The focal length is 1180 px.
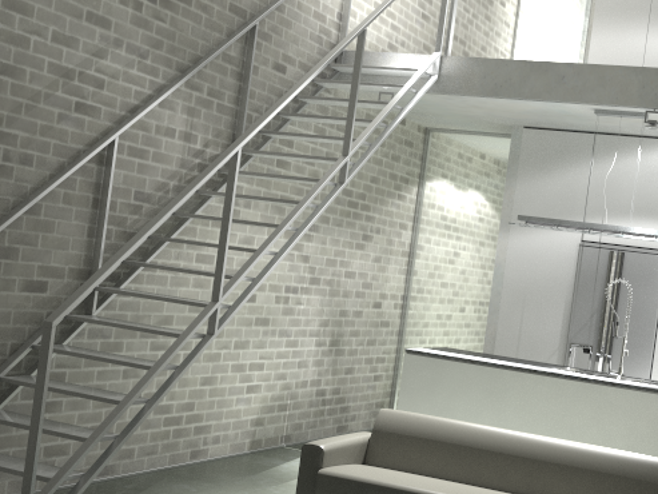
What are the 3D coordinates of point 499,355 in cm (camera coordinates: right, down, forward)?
(139, 88, 953)

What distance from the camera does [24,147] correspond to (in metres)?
6.57

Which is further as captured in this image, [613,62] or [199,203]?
[613,62]

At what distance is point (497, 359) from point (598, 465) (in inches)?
96.9

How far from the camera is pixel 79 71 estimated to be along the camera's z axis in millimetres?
6916

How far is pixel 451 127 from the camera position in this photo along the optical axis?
1147cm

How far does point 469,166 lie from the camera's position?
11517mm

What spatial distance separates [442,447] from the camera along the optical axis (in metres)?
6.96

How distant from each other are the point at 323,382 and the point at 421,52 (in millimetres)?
3375

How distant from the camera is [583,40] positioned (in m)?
13.5

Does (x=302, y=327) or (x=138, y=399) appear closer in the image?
(x=138, y=399)

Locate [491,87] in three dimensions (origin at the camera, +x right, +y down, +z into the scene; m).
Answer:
(1.27, -1.25, 9.20)

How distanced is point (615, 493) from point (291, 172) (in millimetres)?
3941

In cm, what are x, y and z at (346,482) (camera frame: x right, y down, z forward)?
(10, 129, 647)

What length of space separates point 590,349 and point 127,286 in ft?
14.6

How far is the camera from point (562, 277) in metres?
10.4

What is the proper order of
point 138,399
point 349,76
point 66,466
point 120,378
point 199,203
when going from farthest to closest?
point 349,76
point 199,203
point 120,378
point 138,399
point 66,466

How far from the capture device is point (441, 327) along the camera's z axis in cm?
1153

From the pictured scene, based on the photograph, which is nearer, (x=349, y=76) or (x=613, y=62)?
(x=349, y=76)

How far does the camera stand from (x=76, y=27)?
22.5ft

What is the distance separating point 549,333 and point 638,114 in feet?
7.67

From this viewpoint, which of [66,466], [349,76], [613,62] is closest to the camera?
[66,466]

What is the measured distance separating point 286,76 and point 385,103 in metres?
0.84
